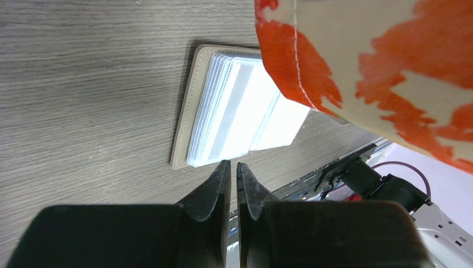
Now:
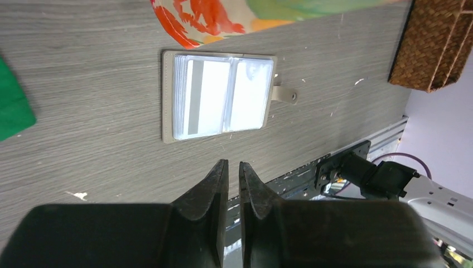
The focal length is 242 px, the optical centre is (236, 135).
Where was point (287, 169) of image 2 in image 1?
[296, 177]
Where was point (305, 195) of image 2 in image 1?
[304, 198]
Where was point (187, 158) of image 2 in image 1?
[196, 180]
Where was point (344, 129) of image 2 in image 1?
[360, 135]
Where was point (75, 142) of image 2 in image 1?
[33, 179]
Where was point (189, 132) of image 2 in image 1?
[209, 157]
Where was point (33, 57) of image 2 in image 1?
out of view
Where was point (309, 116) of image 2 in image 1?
[337, 125]
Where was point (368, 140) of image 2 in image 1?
[375, 144]
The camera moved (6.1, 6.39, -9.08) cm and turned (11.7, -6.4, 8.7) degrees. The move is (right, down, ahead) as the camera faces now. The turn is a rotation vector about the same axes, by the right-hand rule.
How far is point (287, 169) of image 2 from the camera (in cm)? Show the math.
In image 1: (296, 177)
Lens distortion: small
Without the rotation = (296, 177) rotated by (-11.7, 6.4, -8.7) degrees = (340, 220)
Shift in x = 340 - 287 = 53 px
Pixels from centre = 340 - 236 = 104 px
Depth = (focal length * move right - pixels from centre * move ahead) / shift = (242 * 6.1 - 104 * (-9.08)) / 53 = (1476.2 - (-944.32)) / 53 = 2420.52 / 53 = 45.7 cm
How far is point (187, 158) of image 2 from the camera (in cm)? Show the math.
In image 1: (196, 180)
Lens distortion: small
Without the rotation = (196, 180) rotated by (-11.7, 6.4, -8.7) degrees = (233, 237)
Shift in y = 237 - 158 = 79 px
Pixels from centre = 237 - 135 = 102 px
Depth = (focal length * move down - pixels from centre * move ahead) / shift = (242 * 6.39 - 102 * (-9.08)) / 79 = (1546.38 - (-926.16)) / 79 = 2472.54 / 79 = 31.3 cm
